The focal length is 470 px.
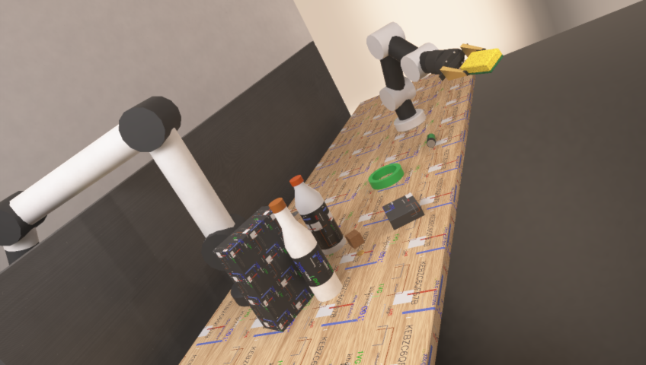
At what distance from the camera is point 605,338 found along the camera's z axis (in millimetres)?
1634

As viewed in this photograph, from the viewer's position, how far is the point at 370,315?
0.851 m

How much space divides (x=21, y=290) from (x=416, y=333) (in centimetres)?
72.2

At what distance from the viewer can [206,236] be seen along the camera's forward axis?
1.062m

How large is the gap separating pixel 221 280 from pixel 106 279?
0.351 m

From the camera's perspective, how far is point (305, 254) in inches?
36.23

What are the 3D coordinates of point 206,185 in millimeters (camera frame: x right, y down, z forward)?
(-255, 8, 1033)

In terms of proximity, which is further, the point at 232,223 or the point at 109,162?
the point at 232,223

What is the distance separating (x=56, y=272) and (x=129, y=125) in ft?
1.074

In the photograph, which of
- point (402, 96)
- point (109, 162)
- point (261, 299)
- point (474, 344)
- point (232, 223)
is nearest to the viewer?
point (261, 299)

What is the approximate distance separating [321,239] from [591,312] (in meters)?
1.240

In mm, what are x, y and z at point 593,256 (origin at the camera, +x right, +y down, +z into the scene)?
(1145, 314, 1988)

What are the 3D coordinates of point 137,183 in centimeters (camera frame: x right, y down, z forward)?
(-46.0, 0.3, 116.5)

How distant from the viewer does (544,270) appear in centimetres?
205.7

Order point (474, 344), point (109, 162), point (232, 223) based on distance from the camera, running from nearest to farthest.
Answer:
point (109, 162) → point (232, 223) → point (474, 344)

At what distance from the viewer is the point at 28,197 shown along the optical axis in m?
1.048

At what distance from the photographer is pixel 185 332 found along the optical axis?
1.162 m

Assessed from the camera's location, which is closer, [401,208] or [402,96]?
[401,208]

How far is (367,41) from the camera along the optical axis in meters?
1.510

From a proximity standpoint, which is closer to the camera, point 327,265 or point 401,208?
point 327,265

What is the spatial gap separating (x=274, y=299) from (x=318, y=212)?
0.243m

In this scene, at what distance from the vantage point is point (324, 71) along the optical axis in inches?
90.05

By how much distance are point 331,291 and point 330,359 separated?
0.565 feet
